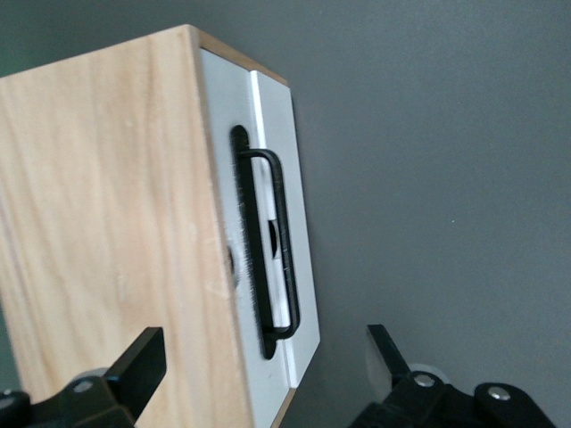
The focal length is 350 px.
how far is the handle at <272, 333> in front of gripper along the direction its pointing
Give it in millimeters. 141mm.
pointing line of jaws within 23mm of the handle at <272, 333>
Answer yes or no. No.
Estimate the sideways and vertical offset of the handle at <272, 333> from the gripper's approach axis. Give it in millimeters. Left 4mm, then down 54mm.
